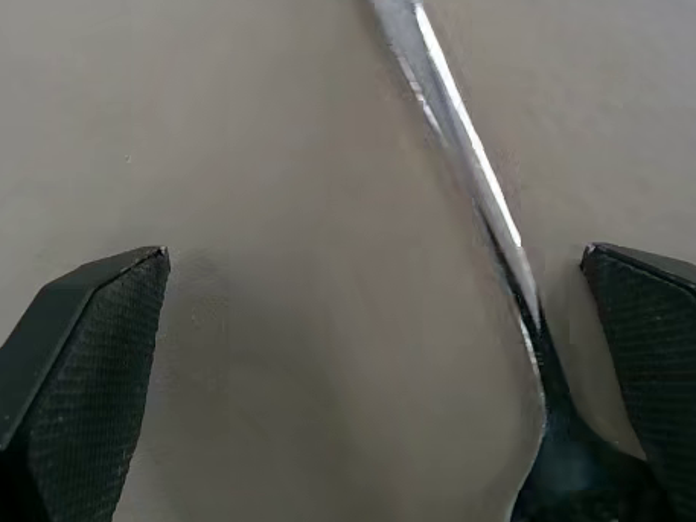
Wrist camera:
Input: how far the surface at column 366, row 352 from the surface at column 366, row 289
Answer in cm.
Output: about 1.0 centimetres
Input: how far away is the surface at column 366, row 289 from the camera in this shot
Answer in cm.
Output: about 10.2 centimetres
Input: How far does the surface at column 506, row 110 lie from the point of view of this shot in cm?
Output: about 10.9 centimetres
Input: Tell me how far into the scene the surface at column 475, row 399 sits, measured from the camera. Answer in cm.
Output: about 9.8 centimetres
